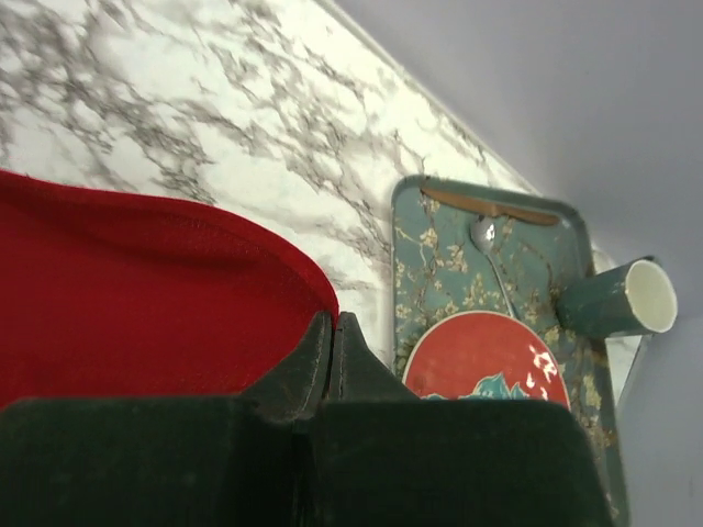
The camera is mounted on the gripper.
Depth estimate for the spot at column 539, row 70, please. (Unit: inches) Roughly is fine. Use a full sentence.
The estimated depth of the spot at column 539, row 70 from the camera is 20 in.
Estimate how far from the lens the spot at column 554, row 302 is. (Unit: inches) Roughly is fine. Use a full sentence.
Seen from the camera, the spot at column 554, row 302 lies at a depth of 23 in.
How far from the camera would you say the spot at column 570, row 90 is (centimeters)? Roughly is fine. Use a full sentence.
In camera coordinates, the spot at column 570, row 90 has a depth of 50 cm.
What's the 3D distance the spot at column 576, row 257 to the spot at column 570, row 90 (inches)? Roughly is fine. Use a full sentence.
The estimated distance from the spot at column 570, row 90 to the spot at column 576, row 257 is 9 in.
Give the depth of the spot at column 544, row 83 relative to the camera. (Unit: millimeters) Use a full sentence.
From the viewpoint of this photo, the spot at column 544, row 83 is 517 mm away.
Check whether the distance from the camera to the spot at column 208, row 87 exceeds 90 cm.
No.
